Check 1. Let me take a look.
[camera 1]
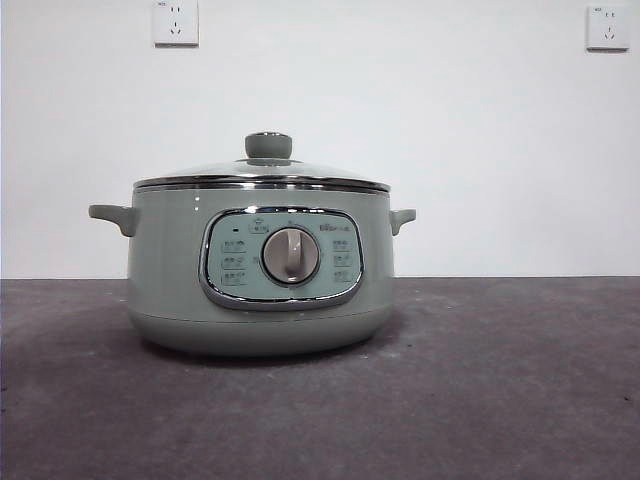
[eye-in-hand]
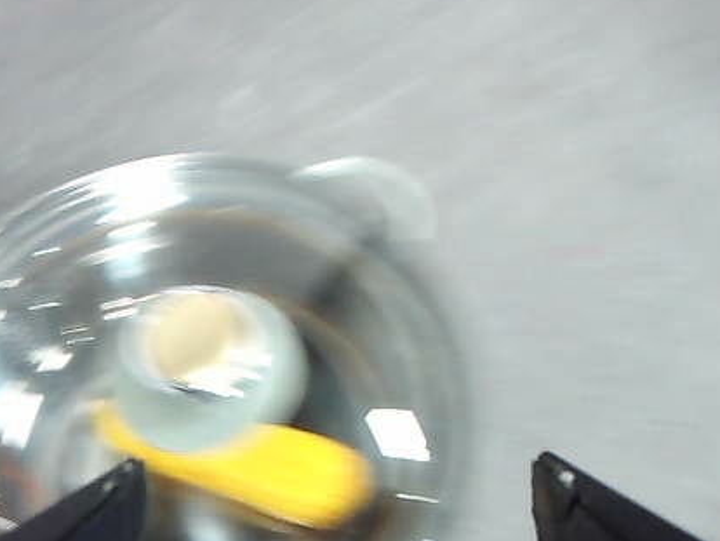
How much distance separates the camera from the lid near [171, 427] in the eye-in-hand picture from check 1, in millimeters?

The estimated depth of the lid near [171, 427] in the eye-in-hand picture from check 1 from the camera is 296 millimeters.

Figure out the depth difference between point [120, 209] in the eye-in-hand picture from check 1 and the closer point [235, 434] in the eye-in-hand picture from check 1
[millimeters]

The front-to-back separation from point [235, 434] in the eye-in-hand picture from check 1 back to point [120, 209] in the eye-in-hand picture from check 1 is 75 millimeters.

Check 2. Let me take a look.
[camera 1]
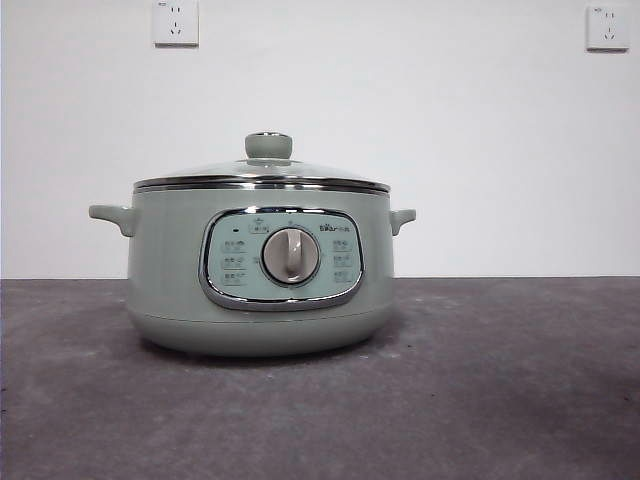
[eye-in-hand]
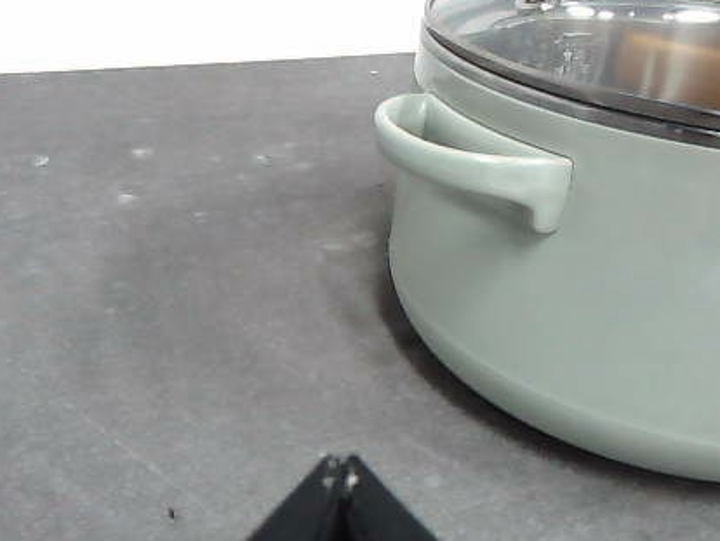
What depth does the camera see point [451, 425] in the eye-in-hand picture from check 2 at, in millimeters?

The estimated depth of point [451, 425] in the eye-in-hand picture from check 2 from the camera is 316 millimeters.

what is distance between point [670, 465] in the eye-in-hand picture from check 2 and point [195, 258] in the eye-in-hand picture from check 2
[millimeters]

The 3D distance between point [670, 465] in the eye-in-hand picture from check 2 and point [195, 258] in the eye-in-hand picture from check 2 comes to 256 millimeters.

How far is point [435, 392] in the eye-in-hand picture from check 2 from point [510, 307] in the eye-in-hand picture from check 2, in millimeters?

In the real scene, point [435, 392] in the eye-in-hand picture from check 2 and point [510, 307] in the eye-in-hand picture from check 2 are separated by 76 millimeters, point to point.

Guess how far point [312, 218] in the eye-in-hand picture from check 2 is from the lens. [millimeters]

Point [312, 218] in the eye-in-hand picture from check 2 sits 467 millimeters from the camera.

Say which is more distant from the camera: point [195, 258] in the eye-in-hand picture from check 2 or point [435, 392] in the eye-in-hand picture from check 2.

Comparing point [435, 392] in the eye-in-hand picture from check 2 and point [195, 258] in the eye-in-hand picture from check 2, the more distant object is point [195, 258] in the eye-in-hand picture from check 2.

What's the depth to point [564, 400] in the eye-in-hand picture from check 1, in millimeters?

Measured from the camera, point [564, 400] in the eye-in-hand picture from check 1 is 505 millimeters away.

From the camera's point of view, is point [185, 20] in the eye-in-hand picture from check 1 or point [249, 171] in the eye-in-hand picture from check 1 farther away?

As for point [249, 171] in the eye-in-hand picture from check 1 and point [185, 20] in the eye-in-hand picture from check 1, the farther away is point [185, 20] in the eye-in-hand picture from check 1.

